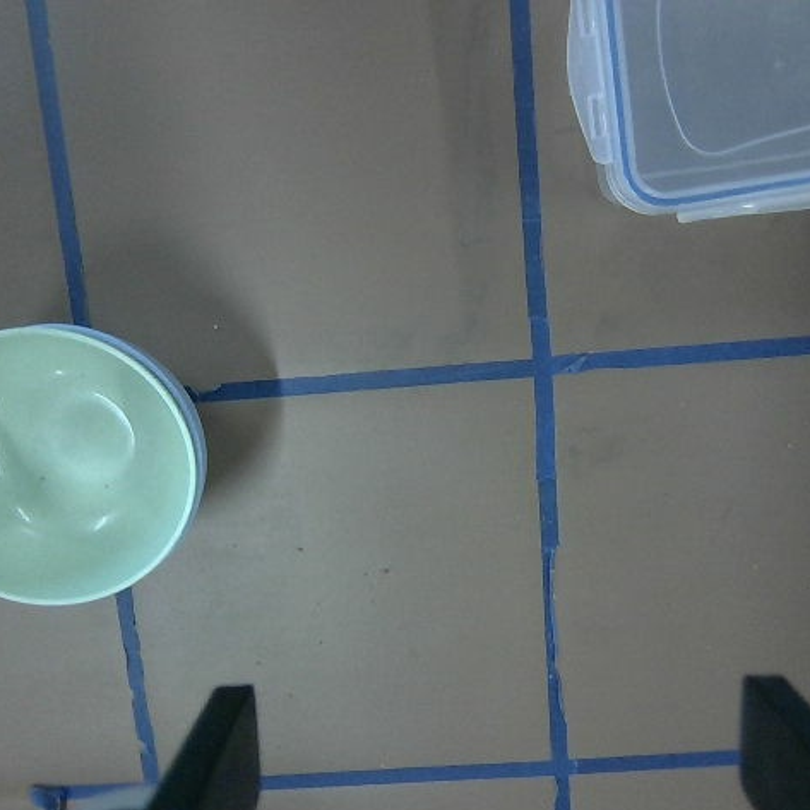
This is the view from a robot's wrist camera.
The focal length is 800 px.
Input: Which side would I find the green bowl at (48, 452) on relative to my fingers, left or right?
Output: left
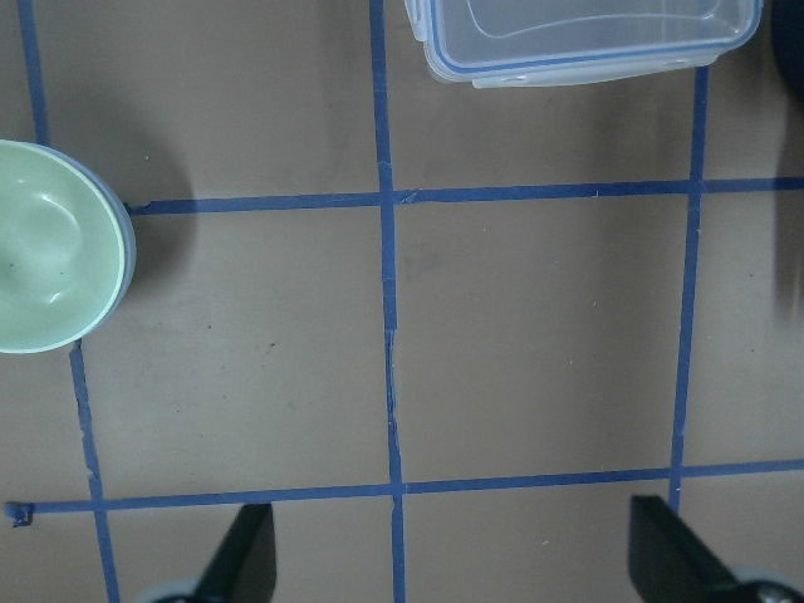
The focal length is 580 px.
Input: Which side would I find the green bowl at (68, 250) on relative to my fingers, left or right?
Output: left
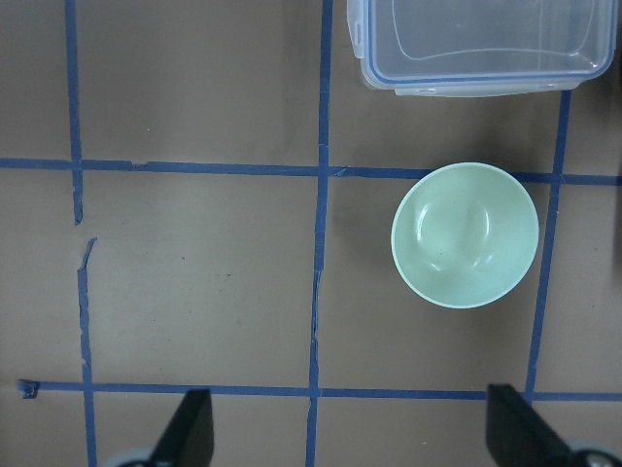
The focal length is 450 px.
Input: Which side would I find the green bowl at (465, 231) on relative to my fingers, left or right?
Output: right
